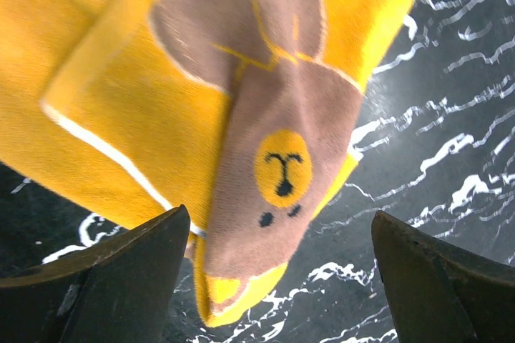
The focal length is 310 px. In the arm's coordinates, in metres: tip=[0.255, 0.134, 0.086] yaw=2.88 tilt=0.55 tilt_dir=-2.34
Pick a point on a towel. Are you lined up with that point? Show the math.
Towel: pixel (169, 103)
Going straight down, the gripper lands at: (267, 192)
Error right in the picture ≈ -0.046 m
Error up in the picture ≈ 0.047 m
Picture right, in the arm's axes = (cos(yaw), sin(yaw)) = (cos(2.88), sin(2.88)) = (-0.966, 0.259)
Picture up, in the arm's axes = (-sin(yaw), cos(yaw)) = (-0.259, -0.966)
Move = error right × picture right + error up × picture up = -0.046 × (-0.966, 0.259) + 0.047 × (-0.259, -0.966) = (0.032, -0.057) m
Goal = tip + move = (0.255, 0.134) + (0.032, -0.057) = (0.287, 0.077) m
Distance to move = √(0.032² + (-0.057)²) = 0.065 m
Lined up (within 0.02 m)? 0.065 ≥ 0.02, so no
